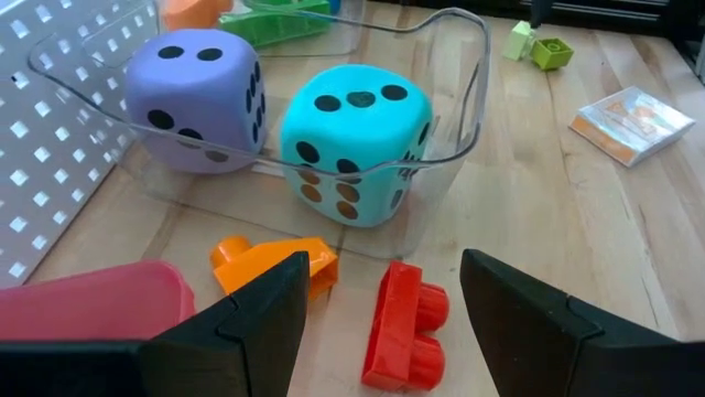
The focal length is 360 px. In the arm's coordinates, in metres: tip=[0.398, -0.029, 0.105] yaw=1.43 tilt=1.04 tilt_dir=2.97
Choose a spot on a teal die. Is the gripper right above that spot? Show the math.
Teal die: at (356, 126)
Where the gripper would land: (365, 358)
Error right in the picture ≈ -0.008 m
Error up in the picture ≈ 0.108 m
Picture right, in the arm's axes = (cos(yaw), sin(yaw)) = (cos(1.43), sin(1.43)) = (0.140, 0.990)
Picture up, in the arm's axes = (-sin(yaw), cos(yaw)) = (-0.990, 0.140)
Move = error right · picture right + error up · picture up = -0.008 · (0.140, 0.990) + 0.108 · (-0.990, 0.140) = (-0.108, 0.007) m
Goal = tip + move = (0.398, -0.029) + (-0.108, 0.007) = (0.290, -0.022) m
Length of the move = √((-0.108)² + 0.007²) = 0.108 m
Lined up (within 0.02 m)? 0.108 ≥ 0.02, so no
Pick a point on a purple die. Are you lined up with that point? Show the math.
Purple die: at (194, 84)
Where the gripper would land: (365, 358)
Error right in the picture ≈ -0.111 m
Error up in the picture ≈ 0.146 m
Picture right, in the arm's axes = (cos(yaw), sin(yaw)) = (cos(1.43), sin(1.43)) = (0.140, 0.990)
Picture up, in the arm's axes = (-sin(yaw), cos(yaw)) = (-0.990, 0.140)
Move = error right · picture right + error up · picture up = -0.111 · (0.140, 0.990) + 0.146 · (-0.990, 0.140) = (-0.160, -0.089) m
Goal = tip + move = (0.398, -0.029) + (-0.160, -0.089) = (0.238, -0.118) m
Length of the move = √((-0.160)² + (-0.089)²) = 0.183 m
Lined up (within 0.02 m)? 0.183 ≥ 0.02, so no
